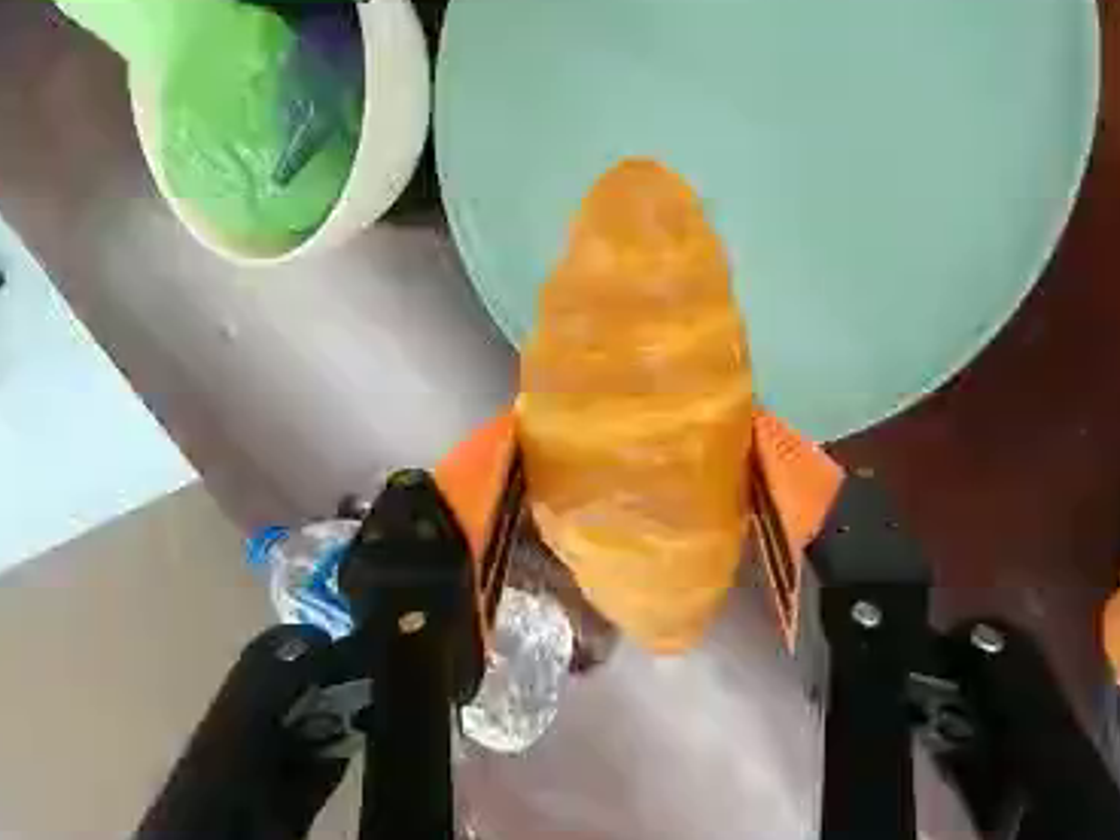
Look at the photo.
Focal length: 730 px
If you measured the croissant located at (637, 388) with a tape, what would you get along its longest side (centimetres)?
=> I'd say 11.8 cm.
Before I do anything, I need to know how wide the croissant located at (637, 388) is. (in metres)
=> About 0.055 m across.
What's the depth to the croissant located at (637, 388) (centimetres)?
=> About 16.1 cm.
